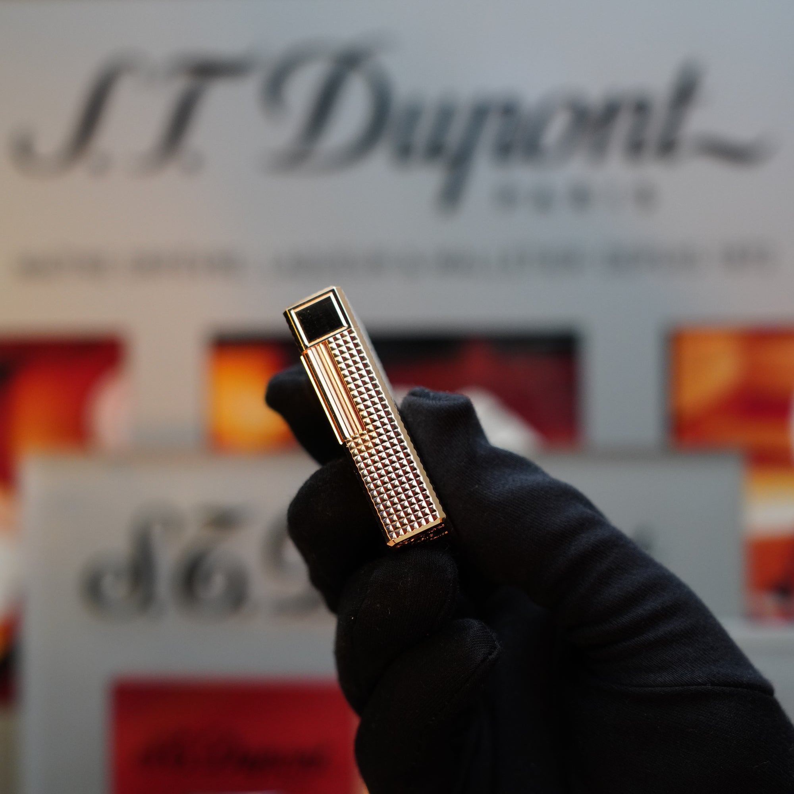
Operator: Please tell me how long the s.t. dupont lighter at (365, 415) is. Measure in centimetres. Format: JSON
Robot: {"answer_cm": 5.5}
